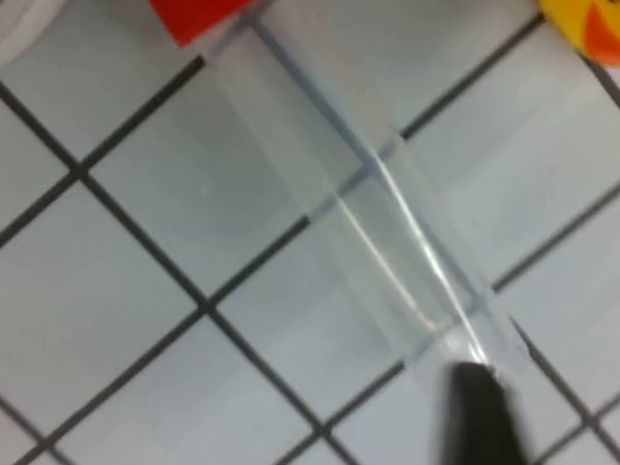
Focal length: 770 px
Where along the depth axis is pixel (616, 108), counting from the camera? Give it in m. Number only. 0.166
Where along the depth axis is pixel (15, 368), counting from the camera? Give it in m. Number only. 0.169
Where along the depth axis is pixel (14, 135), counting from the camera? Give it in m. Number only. 0.160
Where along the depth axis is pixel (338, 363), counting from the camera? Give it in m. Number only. 0.174
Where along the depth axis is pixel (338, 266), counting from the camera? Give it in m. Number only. 0.170
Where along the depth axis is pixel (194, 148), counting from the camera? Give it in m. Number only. 0.163
